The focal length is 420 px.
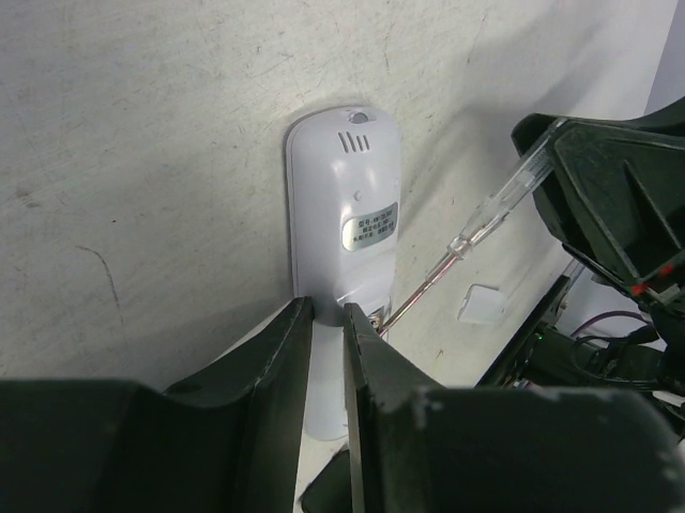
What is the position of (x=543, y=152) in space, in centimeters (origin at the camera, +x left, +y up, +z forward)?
(-8.1, 4.3, 16.6)

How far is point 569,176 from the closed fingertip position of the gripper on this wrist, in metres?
0.11

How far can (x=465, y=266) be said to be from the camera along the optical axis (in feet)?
0.87

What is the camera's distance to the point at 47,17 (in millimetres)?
79

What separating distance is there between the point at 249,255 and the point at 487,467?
11.4cm

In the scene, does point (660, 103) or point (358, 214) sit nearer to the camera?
point (358, 214)

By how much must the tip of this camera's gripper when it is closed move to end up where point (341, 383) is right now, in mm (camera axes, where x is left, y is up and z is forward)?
(-6, -32, 21)

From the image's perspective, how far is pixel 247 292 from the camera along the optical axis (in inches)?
5.52

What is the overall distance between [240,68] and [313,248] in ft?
0.18

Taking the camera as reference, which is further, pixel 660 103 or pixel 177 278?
pixel 660 103

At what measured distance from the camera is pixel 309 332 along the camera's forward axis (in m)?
0.14

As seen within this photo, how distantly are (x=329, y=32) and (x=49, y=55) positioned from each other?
0.08m

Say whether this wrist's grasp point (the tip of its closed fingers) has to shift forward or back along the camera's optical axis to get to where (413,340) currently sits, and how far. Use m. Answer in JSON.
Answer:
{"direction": "forward", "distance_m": 0.099}

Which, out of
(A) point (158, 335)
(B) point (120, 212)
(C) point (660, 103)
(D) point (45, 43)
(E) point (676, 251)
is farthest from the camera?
(C) point (660, 103)

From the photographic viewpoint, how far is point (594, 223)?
0.573ft

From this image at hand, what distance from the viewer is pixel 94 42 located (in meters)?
0.09

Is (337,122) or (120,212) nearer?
(120,212)

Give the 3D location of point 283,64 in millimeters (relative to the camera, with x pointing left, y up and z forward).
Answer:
(16, 56, 119)

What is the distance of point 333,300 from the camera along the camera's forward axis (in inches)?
5.77

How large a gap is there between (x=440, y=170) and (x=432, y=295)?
0.08 m

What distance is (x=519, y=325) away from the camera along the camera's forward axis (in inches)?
16.53

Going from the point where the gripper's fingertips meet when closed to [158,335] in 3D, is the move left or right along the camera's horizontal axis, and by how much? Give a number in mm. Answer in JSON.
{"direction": "left", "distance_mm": 48}

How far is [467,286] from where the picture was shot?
280 millimetres

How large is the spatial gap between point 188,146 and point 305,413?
0.384 ft

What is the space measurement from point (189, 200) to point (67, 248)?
1.23 inches

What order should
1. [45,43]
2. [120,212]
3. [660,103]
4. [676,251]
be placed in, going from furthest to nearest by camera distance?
[660,103], [676,251], [120,212], [45,43]

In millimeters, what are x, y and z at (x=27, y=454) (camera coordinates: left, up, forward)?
(23, -14, 30)
